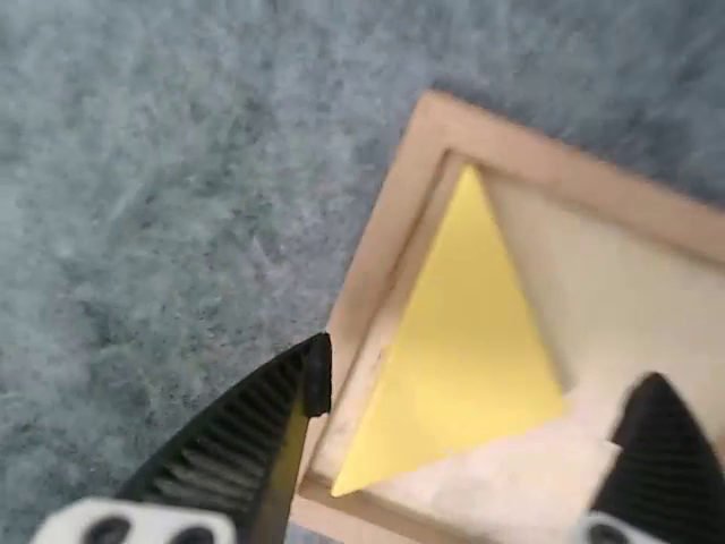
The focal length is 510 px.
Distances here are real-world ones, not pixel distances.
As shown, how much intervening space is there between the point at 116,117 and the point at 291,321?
0.07 metres

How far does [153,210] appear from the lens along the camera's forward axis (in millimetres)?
137

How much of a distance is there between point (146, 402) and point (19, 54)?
9.8 cm

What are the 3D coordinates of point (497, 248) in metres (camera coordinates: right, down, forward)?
(0.034, -0.004, 0.124)

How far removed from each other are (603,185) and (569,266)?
0.070 ft

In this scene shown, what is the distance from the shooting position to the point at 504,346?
0.424 ft

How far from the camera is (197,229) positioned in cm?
13.7

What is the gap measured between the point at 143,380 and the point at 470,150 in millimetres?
110

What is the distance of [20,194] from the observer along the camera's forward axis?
0.14m

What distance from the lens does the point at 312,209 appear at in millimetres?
133

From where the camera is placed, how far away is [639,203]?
0.12m

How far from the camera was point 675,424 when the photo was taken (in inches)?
3.70

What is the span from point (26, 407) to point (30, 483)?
0.088ft

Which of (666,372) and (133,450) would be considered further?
(133,450)

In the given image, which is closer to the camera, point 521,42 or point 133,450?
point 521,42

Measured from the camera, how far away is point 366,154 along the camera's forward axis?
0.13 meters

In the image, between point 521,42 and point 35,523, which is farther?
point 35,523

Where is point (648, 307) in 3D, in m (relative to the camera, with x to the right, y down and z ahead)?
(0.071, 0.010, 0.126)

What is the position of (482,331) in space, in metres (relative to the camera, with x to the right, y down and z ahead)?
(0.032, 0.017, 0.129)

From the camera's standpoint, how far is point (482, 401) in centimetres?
13.4

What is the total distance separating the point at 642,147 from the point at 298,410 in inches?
3.87

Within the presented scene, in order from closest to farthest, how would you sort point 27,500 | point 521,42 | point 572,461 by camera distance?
1. point 521,42
2. point 572,461
3. point 27,500

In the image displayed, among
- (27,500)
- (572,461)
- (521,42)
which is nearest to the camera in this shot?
(521,42)
